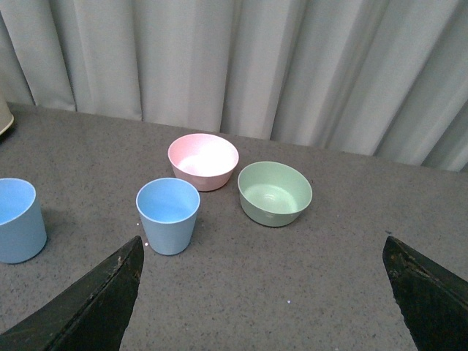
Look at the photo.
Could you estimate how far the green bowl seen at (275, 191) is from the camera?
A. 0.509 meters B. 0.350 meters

A

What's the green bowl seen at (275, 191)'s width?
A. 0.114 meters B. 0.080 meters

A

